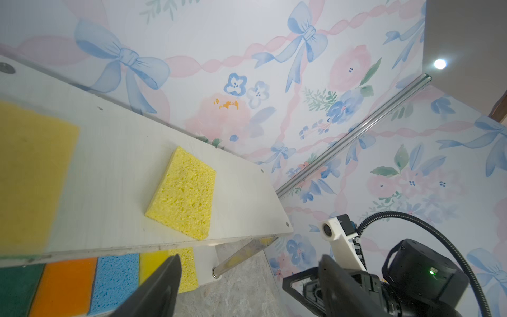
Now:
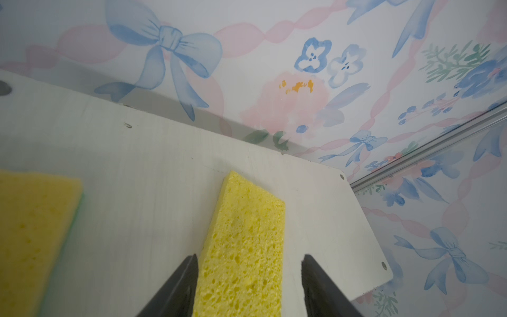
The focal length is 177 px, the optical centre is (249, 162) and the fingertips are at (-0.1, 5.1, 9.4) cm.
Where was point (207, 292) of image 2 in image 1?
[164, 199]
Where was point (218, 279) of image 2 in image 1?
[170, 195]
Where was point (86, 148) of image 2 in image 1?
[72, 116]
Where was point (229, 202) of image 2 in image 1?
[177, 161]
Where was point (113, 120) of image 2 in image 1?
[88, 103]
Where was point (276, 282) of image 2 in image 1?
[207, 206]
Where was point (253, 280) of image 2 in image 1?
[192, 201]
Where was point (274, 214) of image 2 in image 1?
[207, 174]
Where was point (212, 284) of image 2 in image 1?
[167, 196]
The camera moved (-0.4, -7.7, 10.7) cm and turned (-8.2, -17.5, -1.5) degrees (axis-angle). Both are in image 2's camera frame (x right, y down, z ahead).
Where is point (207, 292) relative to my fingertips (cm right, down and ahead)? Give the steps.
Match in image 1: (164, 199)
Lens distortion: small
Without the rotation = (164, 199) rotated by (8.2, 17.5, 1.5) degrees = (224, 170)
Shift in y = 170 − 292 = -122 px
Pixels from centre = 170 − 162 = 8 px
Depth = (focal length × move down − pixels from centre × move ahead) / shift = (177 × (-7.7) − 8 × 10.7) / (-122) = (-1362.9 − 85.6) / (-122) = -1448.5 / (-122) = 11.9 cm
Right of the camera ≈ -2.8 cm
Down from the camera ≈ 8.1 cm
From the fingertips = (right, down, depth) − fingertips = (-2.8, 8.1, 11.9) − (-0.1, 5.1, 9.4) = (-2.7, 3.0, 2.5) cm
Is that point where the fingertips would close? no
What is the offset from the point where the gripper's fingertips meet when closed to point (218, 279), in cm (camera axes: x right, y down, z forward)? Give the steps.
Match in image 1: (170, 195)
Lens distortion: small
Without the rotation = (170, 195) rotated by (8.2, 17.5, 1.5) degrees = (229, 166)
Shift in y = 166 − 279 = -113 px
Pixels from centre = 166 − 162 = 4 px
Depth = (focal length × move down − pixels from centre × move ahead) / shift = (177 × (-7.7) − 4 × 10.7) / (-113) = (-1362.9 − 42.8) / (-113) = -1405.7 / (-113) = 12.4 cm
Right of the camera ≈ -2.2 cm
Down from the camera ≈ 7.6 cm
From the fingertips = (right, down, depth) − fingertips = (-2.2, 7.6, 12.4) − (-0.1, 5.1, 9.4) = (-2.1, 2.5, 3.0) cm
Is that point where the fingertips would close? no
